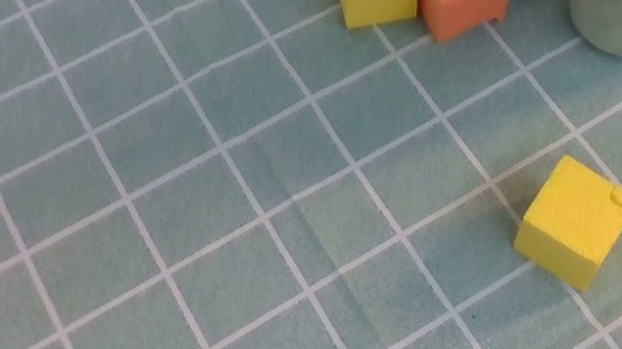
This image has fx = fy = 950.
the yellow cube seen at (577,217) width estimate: 1.4 inches
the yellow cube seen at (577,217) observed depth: 15.0 inches
